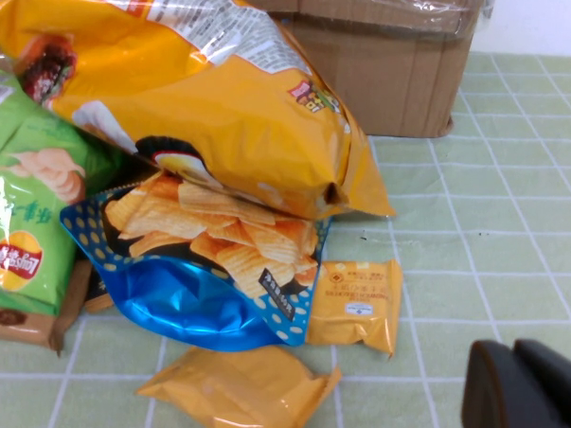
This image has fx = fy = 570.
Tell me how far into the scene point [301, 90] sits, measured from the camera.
Depth: 0.271 m.
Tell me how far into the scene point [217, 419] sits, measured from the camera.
Depth: 0.262 m.
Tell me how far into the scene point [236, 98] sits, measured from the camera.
Depth: 0.264 m.
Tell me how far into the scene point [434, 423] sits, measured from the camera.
Depth: 0.289 m.
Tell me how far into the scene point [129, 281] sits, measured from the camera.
Depth: 0.283 m.
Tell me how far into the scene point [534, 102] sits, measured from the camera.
Depth: 0.541 m.
